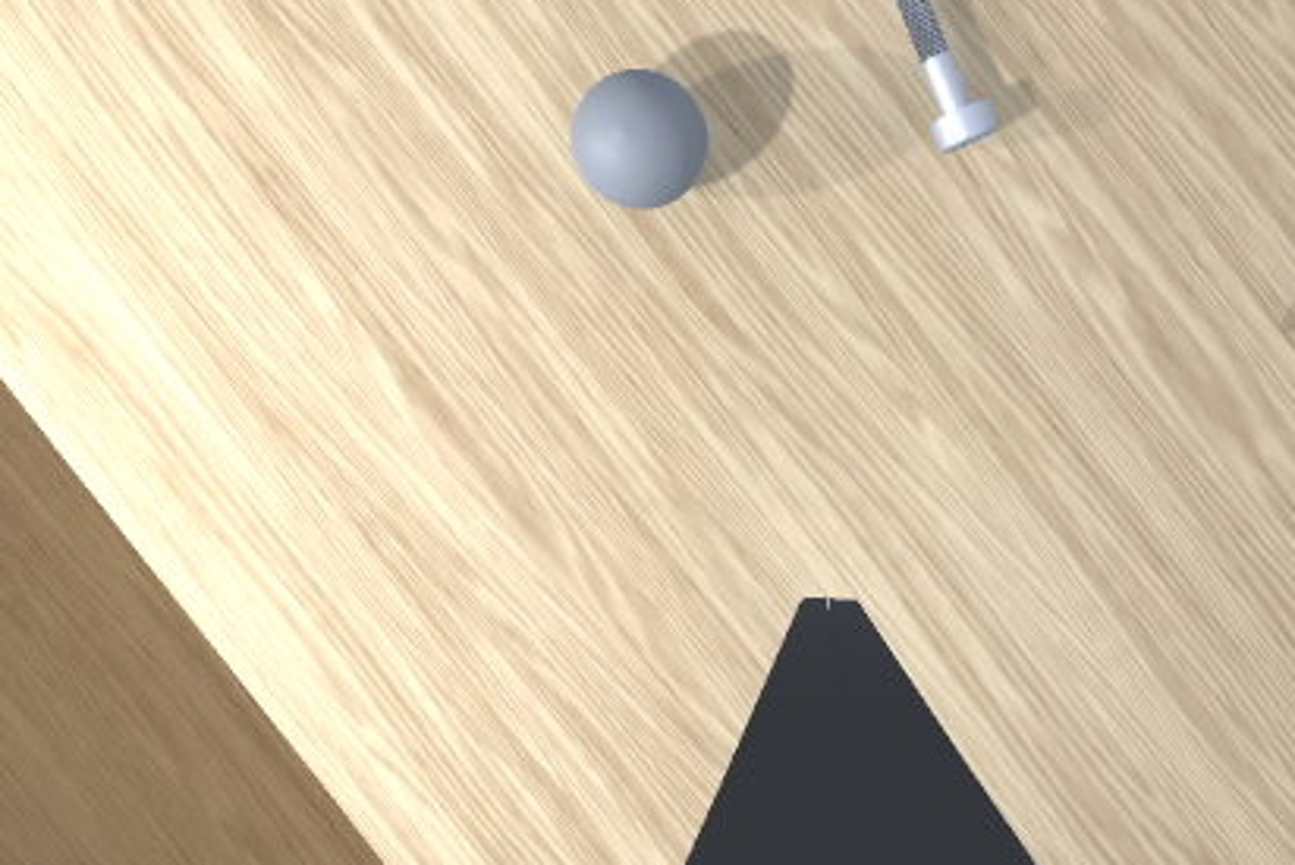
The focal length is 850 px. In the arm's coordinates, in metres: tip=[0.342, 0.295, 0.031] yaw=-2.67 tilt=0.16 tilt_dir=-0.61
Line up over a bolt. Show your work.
Bolt: pixel (941, 70)
Going straight down, the gripper lands at: (837, 468)
Gap right in the image ~ 0.029 m
Gap up in the image ~ 0.130 m
Image right, in the arm's axes = (cos(yaw), sin(yaw)) = (cos(-2.67), sin(-2.67)) = (-0.891, -0.454)
Image up, in the arm's axes = (-sin(yaw), cos(yaw)) = (0.454, -0.891)
Move = gap right * image right + gap up * image up = 0.029 * (-0.891, -0.454) + 0.130 * (0.454, -0.891) = (0.033, -0.129) m
New position = tip + move = (0.342, 0.295) + (0.033, -0.129) = (0.375, 0.166) m
Distance to move = sqrt(0.033**2 + (-0.129)**2) = 0.133 m
Lined up already (within 0.02 m)? 0.133 >= 0.02, so no
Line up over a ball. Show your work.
Ball: pixel (639, 139)
Going straight down, the gripper lands at: (837, 468)
Gap right in the image ~ -0.059 m
Gap up in the image ~ 0.105 m
Image right, in the arm's axes = (cos(yaw), sin(yaw)) = (cos(-2.67), sin(-2.67)) = (-0.891, -0.454)
Image up, in the arm's axes = (-sin(yaw), cos(yaw)) = (0.454, -0.891)
Move = gap right * image right + gap up * image up = -0.059 * (-0.891, -0.454) + 0.105 * (0.454, -0.891) = (0.100, -0.067) m
New position = tip + move = (0.342, 0.295) + (0.100, -0.067) = (0.442, 0.228) m
Distance to move = sqrt(0.100**2 + (-0.067)**2) = 0.120 m
Lined up already (within 0.02 m)? 0.120 >= 0.02, so no
